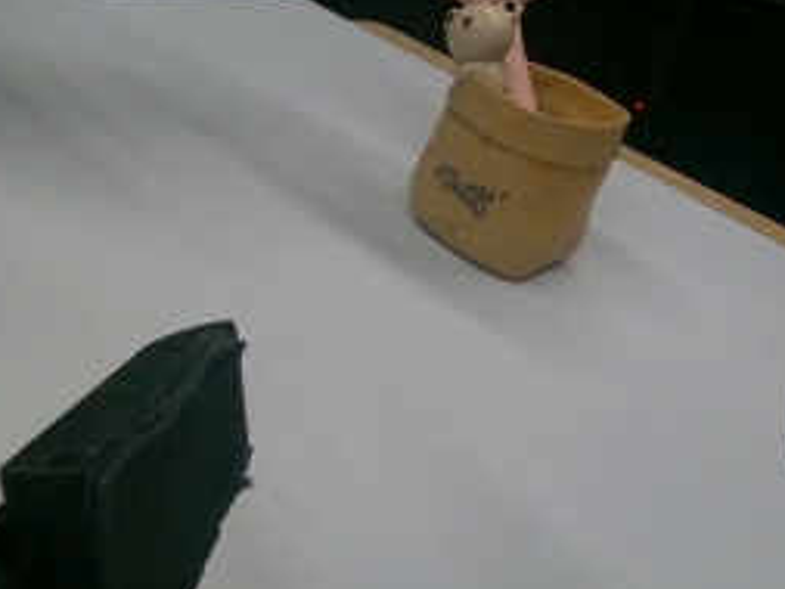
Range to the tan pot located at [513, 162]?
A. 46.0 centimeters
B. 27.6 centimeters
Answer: B. 27.6 centimeters
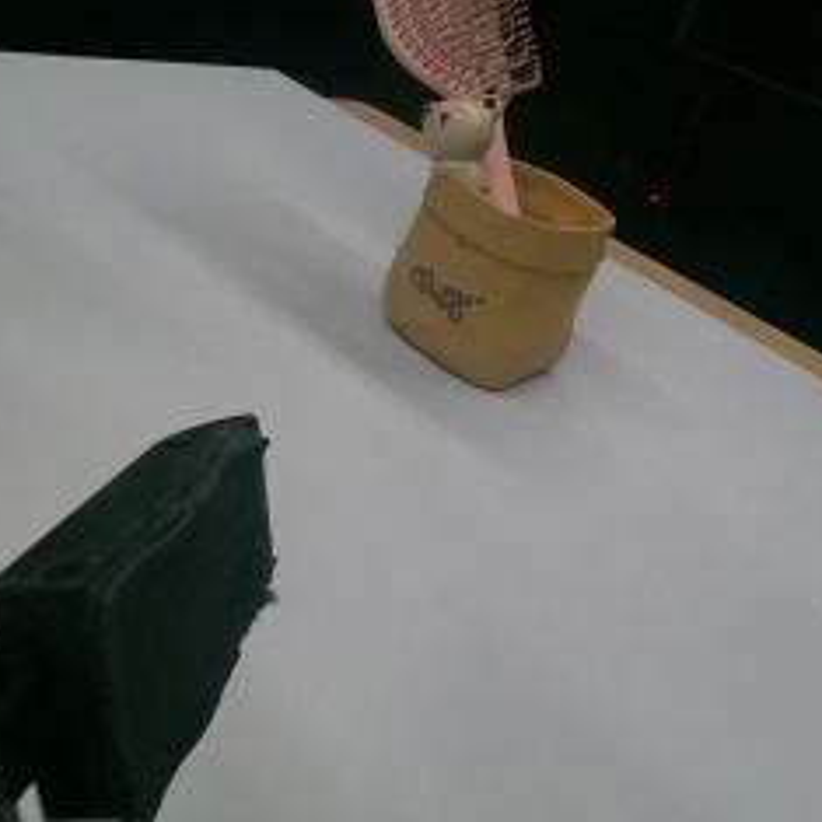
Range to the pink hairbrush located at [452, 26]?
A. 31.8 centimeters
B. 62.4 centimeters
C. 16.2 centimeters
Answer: A. 31.8 centimeters
